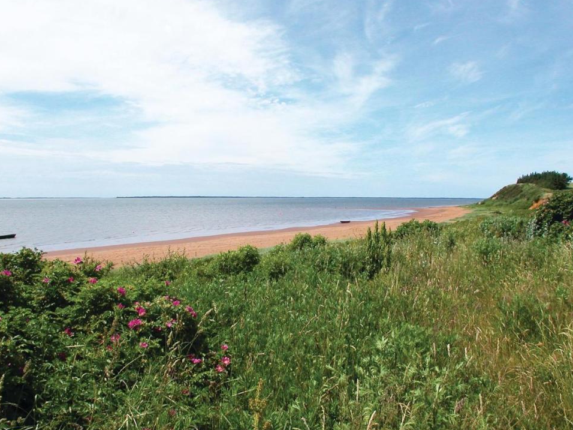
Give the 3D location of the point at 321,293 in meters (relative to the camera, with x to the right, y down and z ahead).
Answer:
(0.54, 1.20, 6.02)

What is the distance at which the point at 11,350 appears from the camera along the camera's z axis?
3127mm

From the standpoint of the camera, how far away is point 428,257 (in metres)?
8.64

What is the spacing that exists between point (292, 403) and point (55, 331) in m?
2.33

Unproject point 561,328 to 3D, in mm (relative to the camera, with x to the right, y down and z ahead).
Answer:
(3375, 1393, 4768)

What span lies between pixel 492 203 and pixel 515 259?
43.3 metres

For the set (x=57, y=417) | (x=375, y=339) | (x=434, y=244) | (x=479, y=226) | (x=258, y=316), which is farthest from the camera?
(x=479, y=226)

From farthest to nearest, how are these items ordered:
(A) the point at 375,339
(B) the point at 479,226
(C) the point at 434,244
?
1. (B) the point at 479,226
2. (C) the point at 434,244
3. (A) the point at 375,339

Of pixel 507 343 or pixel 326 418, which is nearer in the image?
pixel 326 418

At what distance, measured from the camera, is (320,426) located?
9.52 ft

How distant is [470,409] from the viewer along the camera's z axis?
2.89 m

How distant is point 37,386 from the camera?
3075 mm

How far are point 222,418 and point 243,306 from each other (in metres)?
2.47

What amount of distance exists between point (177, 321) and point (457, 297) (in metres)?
4.19

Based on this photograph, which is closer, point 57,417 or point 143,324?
point 57,417

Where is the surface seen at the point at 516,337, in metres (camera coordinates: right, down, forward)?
(2.75, 1.47, 4.66)

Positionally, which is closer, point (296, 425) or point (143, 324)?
point (296, 425)

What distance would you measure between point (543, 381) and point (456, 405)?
1418mm

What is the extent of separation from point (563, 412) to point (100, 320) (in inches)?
170

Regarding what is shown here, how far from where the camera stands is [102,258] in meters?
18.5

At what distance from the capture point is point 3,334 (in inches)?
137

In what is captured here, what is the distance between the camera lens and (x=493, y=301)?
5826 mm

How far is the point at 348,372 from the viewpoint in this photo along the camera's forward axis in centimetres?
362
